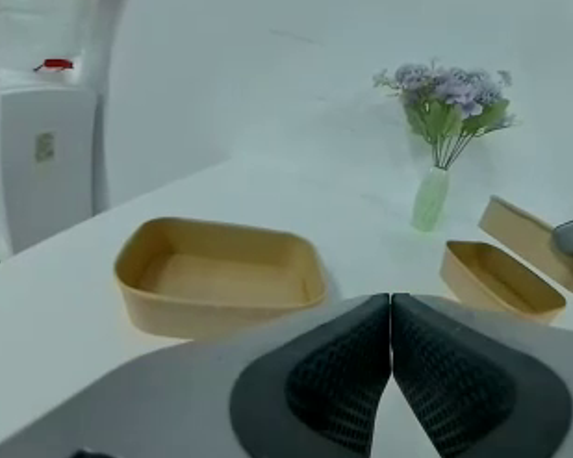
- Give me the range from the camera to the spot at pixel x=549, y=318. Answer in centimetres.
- 23.7 centimeters.
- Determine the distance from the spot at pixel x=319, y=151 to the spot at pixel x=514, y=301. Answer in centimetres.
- 48.4 centimeters.
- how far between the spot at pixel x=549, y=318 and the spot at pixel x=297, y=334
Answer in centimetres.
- 33.6 centimeters.
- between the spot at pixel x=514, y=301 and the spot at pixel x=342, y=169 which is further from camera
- The spot at pixel x=342, y=169.
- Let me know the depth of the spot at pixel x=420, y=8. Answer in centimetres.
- 42.6 centimeters.
